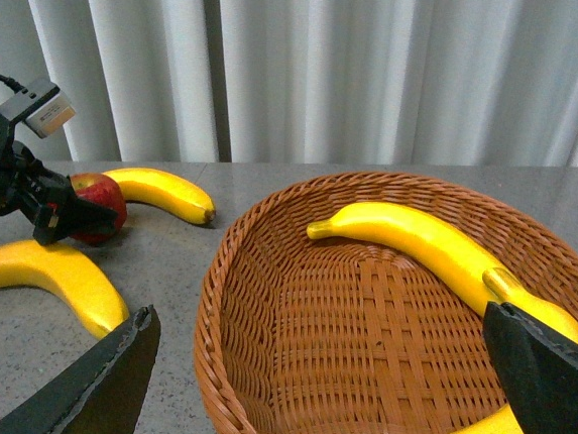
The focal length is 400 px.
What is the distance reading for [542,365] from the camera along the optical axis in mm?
82

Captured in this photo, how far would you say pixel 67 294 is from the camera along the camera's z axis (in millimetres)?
303

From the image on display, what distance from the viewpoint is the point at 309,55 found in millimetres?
551

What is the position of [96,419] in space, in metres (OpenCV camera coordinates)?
(-0.037, 0.039, 0.075)

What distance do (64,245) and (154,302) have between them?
9.9 centimetres

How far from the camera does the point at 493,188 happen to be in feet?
1.80

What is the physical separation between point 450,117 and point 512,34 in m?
0.13

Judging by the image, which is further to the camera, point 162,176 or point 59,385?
point 162,176

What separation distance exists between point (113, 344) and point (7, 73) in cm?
65.8

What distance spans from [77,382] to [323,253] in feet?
1.02

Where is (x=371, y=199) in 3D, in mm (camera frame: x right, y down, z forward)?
(81, -17, 399)

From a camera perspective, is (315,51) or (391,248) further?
(315,51)

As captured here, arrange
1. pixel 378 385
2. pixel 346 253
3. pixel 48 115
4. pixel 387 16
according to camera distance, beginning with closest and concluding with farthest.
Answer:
1. pixel 378 385
2. pixel 48 115
3. pixel 346 253
4. pixel 387 16

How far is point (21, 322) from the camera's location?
0.31 metres

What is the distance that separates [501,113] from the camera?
0.60 metres

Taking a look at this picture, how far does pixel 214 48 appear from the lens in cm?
55.4

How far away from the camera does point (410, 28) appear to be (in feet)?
1.76

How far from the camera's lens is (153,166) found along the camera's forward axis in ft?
2.00

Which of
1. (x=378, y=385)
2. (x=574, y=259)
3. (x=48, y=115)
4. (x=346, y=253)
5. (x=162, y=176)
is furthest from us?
(x=162, y=176)

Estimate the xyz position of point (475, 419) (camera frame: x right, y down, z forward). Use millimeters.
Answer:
(107, 117, 231)

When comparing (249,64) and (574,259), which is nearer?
(574,259)

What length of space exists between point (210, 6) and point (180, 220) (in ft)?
0.95

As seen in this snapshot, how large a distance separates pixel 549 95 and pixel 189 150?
1.761 ft
